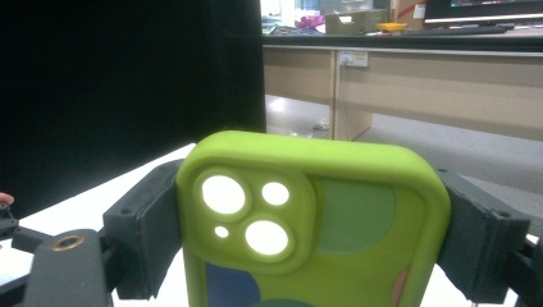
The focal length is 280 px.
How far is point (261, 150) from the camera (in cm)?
7.7
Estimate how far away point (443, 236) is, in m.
0.078
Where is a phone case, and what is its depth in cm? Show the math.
Location: (314, 215)
Edges: (179, 219), (447, 219)
Size in pixels = 447 − 179 = 268 px
Real size ≈ 7.7 cm
Distance = focal length × real size / size in pixels = 280 × 7.7 / 268 = 8.0 cm
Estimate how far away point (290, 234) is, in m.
0.081
